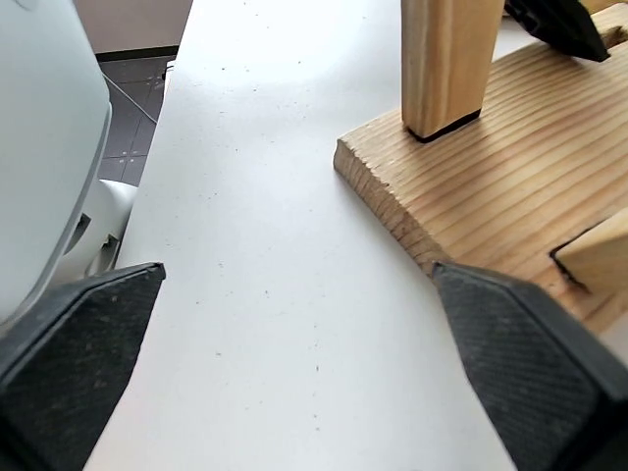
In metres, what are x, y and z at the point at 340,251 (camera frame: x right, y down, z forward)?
(0.016, 0.000, 0.154)

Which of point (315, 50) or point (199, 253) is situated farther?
point (315, 50)

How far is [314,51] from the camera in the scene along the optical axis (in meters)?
0.23

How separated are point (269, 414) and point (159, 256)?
0.10m

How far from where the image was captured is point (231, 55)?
0.24 meters

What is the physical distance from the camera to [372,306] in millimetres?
140

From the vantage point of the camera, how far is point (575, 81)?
0.16 m

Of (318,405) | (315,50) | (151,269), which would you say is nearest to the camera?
(151,269)

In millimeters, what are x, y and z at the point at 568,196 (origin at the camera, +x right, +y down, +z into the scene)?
(114, -24, 130)

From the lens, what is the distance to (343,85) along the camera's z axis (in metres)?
0.21

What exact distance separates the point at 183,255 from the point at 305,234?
0.07 meters

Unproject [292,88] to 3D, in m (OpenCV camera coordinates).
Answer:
(-0.012, -0.117, 0.214)

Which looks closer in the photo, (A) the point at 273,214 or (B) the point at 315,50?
(A) the point at 273,214

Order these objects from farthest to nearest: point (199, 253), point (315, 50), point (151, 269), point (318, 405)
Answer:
1. point (315, 50)
2. point (199, 253)
3. point (318, 405)
4. point (151, 269)

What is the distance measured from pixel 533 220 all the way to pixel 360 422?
0.11 m

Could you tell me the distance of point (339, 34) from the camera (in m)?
0.24

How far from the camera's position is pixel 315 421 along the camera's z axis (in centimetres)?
12.1

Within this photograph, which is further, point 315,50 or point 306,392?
point 315,50

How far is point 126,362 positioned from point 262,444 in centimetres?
7.0

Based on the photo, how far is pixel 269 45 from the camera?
0.783 ft

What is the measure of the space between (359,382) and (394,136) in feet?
0.40

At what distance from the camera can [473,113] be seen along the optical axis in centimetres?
15.4

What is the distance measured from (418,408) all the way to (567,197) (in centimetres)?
11.1
